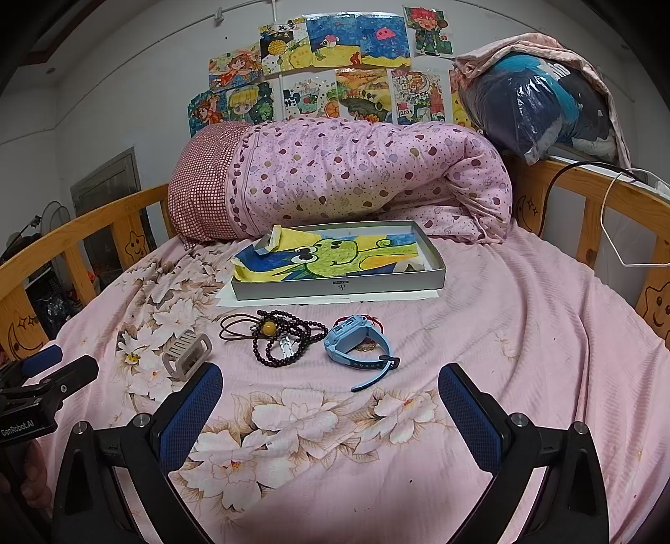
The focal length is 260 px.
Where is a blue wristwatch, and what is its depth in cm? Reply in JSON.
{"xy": [350, 333], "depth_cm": 27.2}
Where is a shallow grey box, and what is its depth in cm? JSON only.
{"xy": [431, 278], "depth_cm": 37.2}
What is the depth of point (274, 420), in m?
0.221
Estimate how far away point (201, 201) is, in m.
0.598
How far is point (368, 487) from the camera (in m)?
0.153
